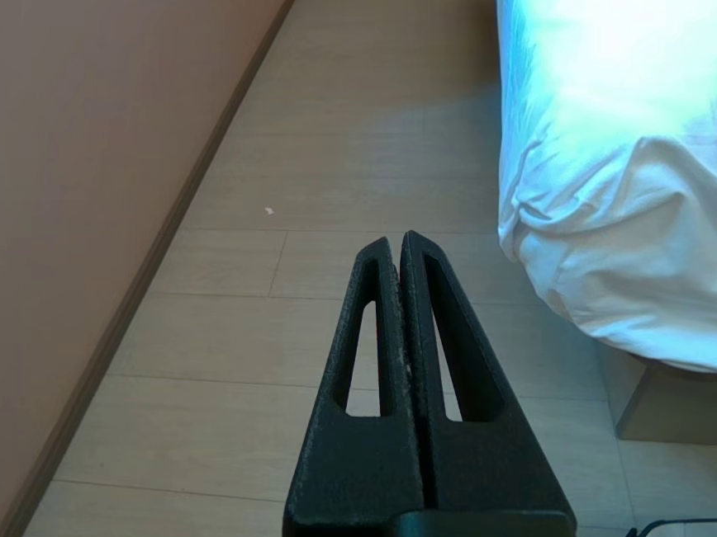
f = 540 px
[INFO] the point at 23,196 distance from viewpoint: 30.6 inches
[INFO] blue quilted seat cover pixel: not in frame
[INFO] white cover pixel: 687,222
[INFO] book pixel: not visible
